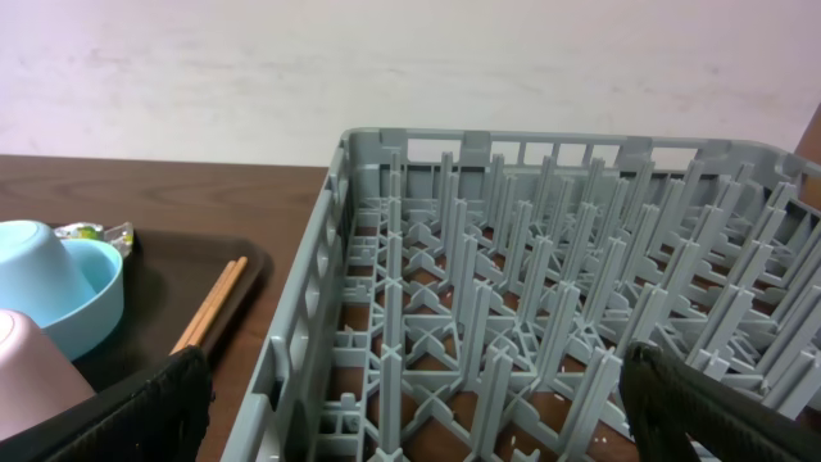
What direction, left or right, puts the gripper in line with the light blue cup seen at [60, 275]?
From what I can see, left.
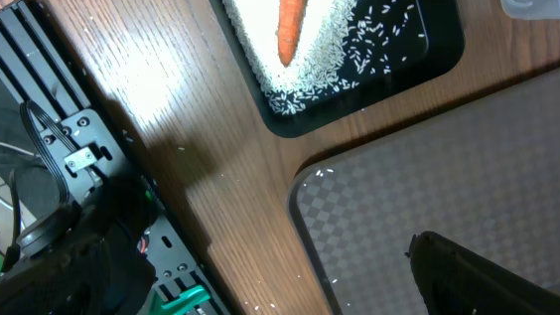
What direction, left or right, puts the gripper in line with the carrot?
From what I can see, right.
